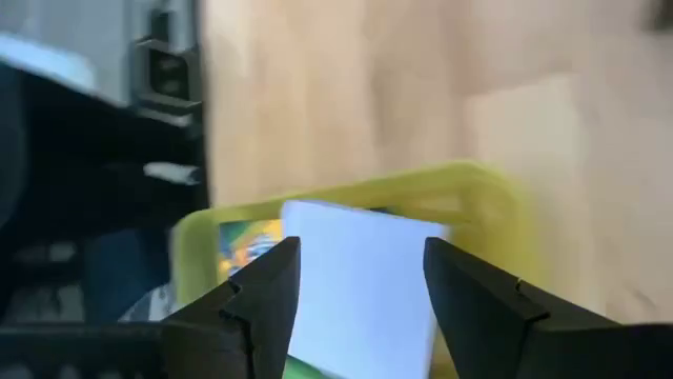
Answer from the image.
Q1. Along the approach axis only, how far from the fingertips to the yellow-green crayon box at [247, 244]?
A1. I'd say 9.0 centimeters.

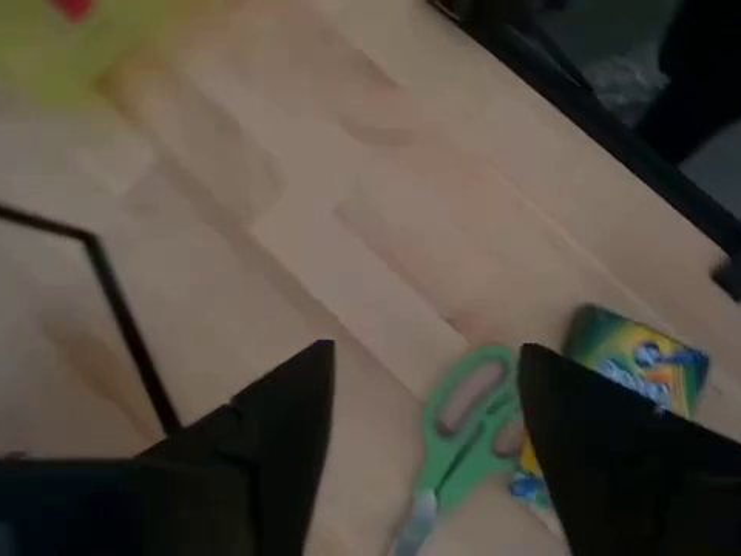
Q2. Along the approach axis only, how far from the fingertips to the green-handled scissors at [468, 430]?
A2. I'd say 15.1 centimeters.

